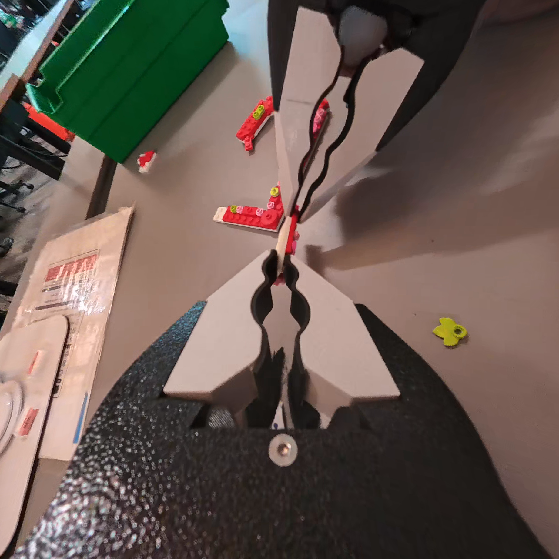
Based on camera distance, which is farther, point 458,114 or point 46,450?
point 46,450

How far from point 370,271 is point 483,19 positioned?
22.9 cm

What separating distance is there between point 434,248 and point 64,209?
56.1cm

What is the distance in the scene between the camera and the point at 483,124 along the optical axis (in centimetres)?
17.2

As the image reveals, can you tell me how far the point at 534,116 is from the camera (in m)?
0.160

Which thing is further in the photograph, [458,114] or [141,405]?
[458,114]

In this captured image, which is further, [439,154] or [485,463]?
[439,154]

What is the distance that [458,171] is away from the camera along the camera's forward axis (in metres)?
0.169

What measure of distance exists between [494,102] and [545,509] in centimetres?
23.9

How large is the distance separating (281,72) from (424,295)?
0.486ft

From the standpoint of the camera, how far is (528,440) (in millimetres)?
113

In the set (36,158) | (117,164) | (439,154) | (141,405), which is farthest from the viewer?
(36,158)

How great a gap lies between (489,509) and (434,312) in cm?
11.7

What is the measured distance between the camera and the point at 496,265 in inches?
5.55

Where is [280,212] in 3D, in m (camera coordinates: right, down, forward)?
(0.001, -0.059, 0.213)

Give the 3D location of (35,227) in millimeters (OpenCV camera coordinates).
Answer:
(-2577, -558, 2601)

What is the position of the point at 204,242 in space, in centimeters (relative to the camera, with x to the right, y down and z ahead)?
(-7.7, -3.8, 25.2)

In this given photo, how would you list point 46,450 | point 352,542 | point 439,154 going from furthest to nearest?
point 46,450
point 439,154
point 352,542

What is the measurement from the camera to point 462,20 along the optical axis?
0.349ft

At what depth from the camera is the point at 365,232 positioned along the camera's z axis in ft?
0.597

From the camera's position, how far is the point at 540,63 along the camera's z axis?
0.558 feet

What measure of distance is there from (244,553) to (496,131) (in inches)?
9.76

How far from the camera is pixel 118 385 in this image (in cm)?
6.6
